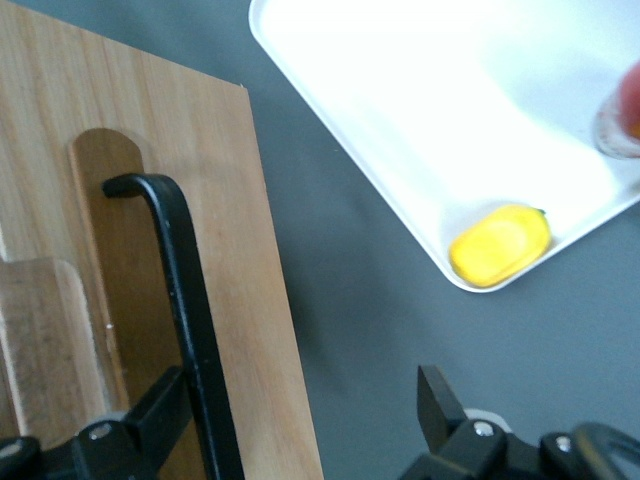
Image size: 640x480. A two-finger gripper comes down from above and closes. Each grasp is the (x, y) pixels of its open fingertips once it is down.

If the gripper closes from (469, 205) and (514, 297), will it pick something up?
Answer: Yes

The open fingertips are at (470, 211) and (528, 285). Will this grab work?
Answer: Yes

